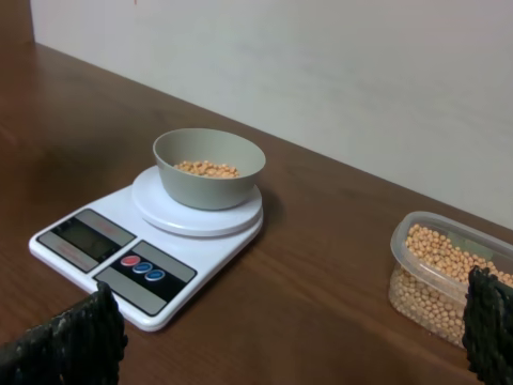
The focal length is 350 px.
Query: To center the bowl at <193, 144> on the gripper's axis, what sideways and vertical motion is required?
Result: The alignment correction needed for the bowl at <193, 144> in the gripper's own frame is 111 mm to the left and 53 mm down.
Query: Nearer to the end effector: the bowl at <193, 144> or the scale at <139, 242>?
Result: Of the scale and the bowl at <193, 144>, the manipulator's fingertips sit nearer to the scale.
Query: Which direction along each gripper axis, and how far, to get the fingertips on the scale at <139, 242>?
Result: The hand-frame displacement from the fingertips to the scale at <139, 242> is 138 mm to the left, 108 mm down and 204 mm forward.
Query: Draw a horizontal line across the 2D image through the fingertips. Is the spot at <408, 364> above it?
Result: No.
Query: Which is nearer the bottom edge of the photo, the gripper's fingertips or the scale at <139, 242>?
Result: The gripper's fingertips are nearer the bottom of the photo than the scale at <139, 242>.
